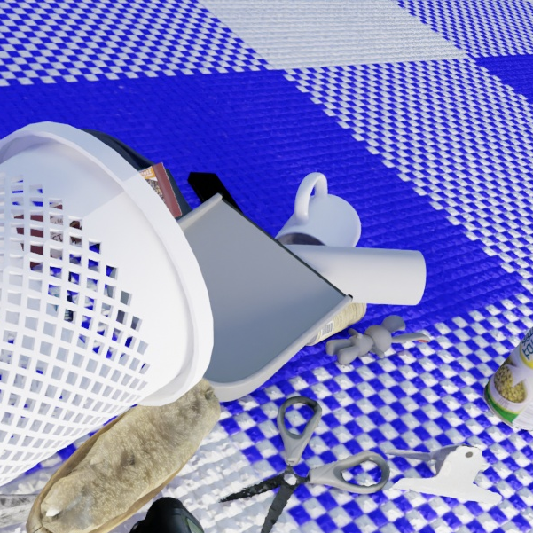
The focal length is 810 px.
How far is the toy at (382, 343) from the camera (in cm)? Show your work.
Opposite edges: (337, 361), (426, 332)
True size ≈ 9.2 cm
Apparent size = √((426 - 337)² + (361 - 332)²) = 94 px
Distance from the camera = focal length · true size / apparent size = 810 · 9.2 / 94 = 79.3 cm
